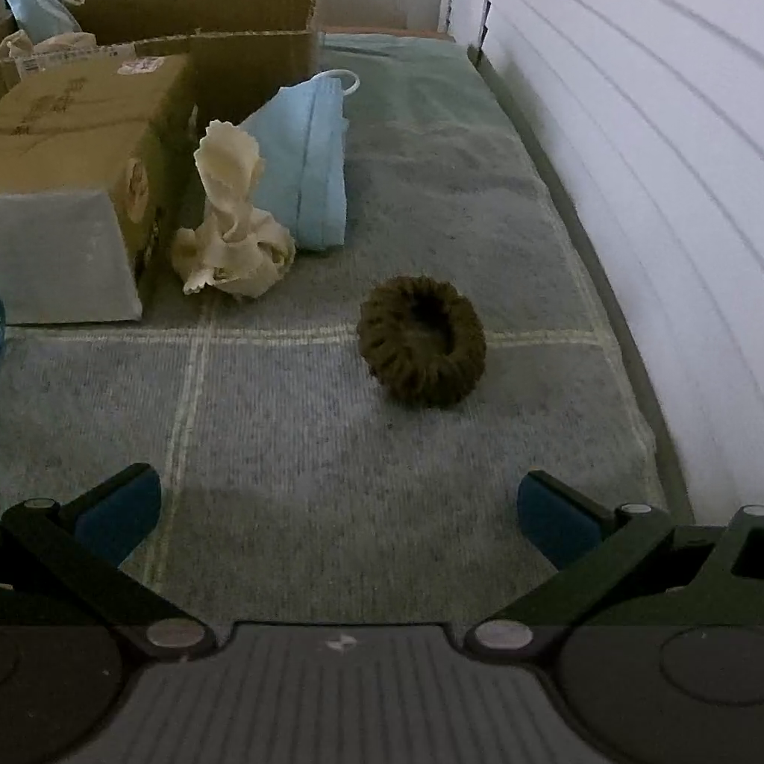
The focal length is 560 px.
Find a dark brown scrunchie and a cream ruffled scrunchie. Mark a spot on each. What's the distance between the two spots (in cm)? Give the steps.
Dark brown scrunchie: pixel (424, 351), depth ≈ 16.4 cm
Cream ruffled scrunchie: pixel (230, 228), depth ≈ 17.0 cm
Gap across the image ≈ 7.1 cm
Depth gap = 17.0 − 16.4 = 0.6 cm
Straight-line distance = √(gap across the image² + depth gap²) = √(7.1² + 0.6²) = 7.1 cm
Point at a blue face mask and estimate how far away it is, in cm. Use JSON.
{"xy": [305, 168], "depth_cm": 21.2}
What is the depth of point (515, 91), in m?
0.358
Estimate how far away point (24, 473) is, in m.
0.150
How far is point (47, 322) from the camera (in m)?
0.192
